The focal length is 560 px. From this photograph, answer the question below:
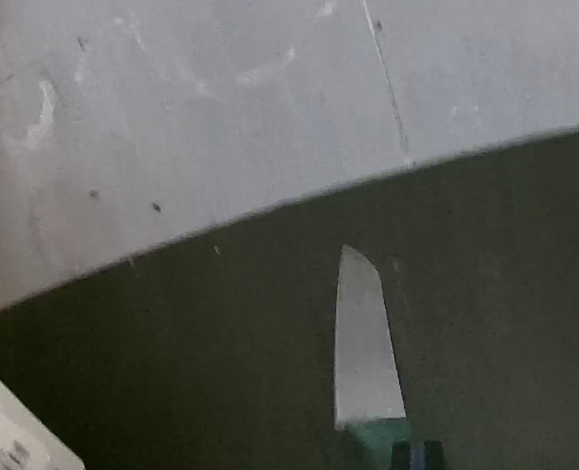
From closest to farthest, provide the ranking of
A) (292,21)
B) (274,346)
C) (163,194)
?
(274,346)
(292,21)
(163,194)

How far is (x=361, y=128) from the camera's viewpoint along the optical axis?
13.16 inches

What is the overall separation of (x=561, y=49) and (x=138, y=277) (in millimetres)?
276

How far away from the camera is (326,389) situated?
205 mm

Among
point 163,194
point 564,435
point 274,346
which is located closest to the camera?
point 564,435

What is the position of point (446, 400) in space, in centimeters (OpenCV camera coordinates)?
(5.2, 5.5, 17.9)

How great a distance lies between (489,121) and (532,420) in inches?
8.32

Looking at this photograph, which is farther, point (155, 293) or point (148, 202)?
point (148, 202)

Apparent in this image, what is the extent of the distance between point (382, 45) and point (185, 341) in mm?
189

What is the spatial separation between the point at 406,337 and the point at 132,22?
234mm

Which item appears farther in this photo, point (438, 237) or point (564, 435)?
point (438, 237)

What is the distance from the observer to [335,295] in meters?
0.25

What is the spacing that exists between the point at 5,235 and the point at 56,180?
0.236 ft

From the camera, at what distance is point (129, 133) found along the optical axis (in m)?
0.35

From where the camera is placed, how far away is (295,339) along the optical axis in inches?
9.20

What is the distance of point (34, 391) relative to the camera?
279 mm

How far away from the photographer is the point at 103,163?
36.2cm

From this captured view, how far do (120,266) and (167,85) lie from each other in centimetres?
11.2

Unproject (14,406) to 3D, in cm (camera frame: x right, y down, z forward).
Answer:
(-11.3, 6.2, 20.1)

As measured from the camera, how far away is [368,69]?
0.32 m

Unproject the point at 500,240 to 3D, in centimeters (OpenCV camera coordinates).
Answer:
(9.0, 0.1, 23.3)

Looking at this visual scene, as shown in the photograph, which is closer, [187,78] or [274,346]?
[274,346]

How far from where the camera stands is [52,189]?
0.38 m
